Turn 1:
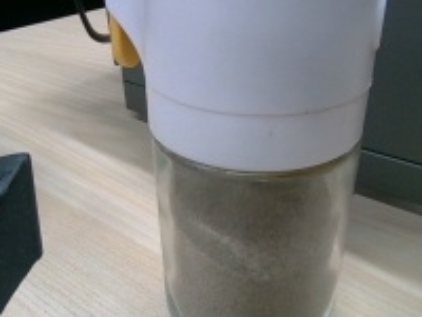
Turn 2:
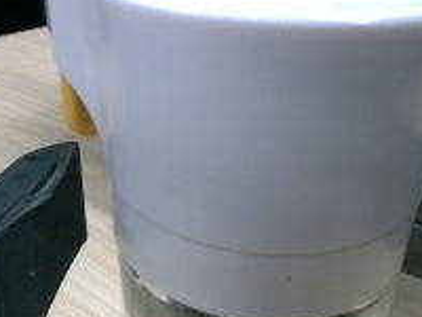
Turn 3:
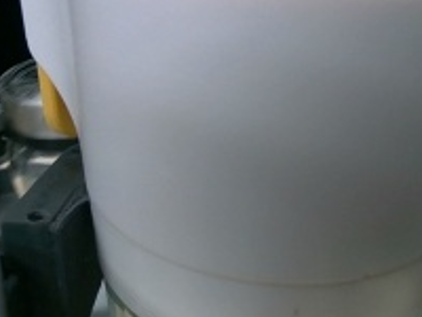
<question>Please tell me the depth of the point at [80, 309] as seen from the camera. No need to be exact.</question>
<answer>The depth of the point at [80, 309] is 3 inches.</answer>
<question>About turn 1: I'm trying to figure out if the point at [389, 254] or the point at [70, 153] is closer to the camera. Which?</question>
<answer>Measured from the camera, the closer of the point at [389, 254] and the point at [70, 153] is the point at [389, 254].</answer>
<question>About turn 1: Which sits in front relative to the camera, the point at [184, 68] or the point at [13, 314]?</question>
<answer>Of the point at [184, 68] and the point at [13, 314], the one in front from the camera's view is the point at [184, 68].</answer>
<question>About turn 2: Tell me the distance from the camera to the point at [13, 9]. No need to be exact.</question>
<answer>The point at [13, 9] is at a depth of 29 inches.</answer>
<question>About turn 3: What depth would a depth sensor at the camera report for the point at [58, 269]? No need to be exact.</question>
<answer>The distance from the camera to the point at [58, 269] is 3 inches.</answer>
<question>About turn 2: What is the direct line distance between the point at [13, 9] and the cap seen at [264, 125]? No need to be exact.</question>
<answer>The 3D distance between the point at [13, 9] and the cap seen at [264, 125] comes to 31 inches.</answer>
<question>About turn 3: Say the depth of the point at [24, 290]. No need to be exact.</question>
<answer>The camera sees the point at [24, 290] at a depth of 3 inches.</answer>
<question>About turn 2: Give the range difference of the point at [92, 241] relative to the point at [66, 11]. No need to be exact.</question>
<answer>The camera's distance to the point at [92, 241] is greater than its distance to the point at [66, 11] by 6 inches.</answer>
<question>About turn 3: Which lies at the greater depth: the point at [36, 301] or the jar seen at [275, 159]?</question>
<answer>Between the point at [36, 301] and the jar seen at [275, 159], the more distant from the lens is the point at [36, 301].</answer>
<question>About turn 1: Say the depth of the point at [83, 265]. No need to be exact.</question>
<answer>The point at [83, 265] lies at roughly 8 inches from the camera.</answer>
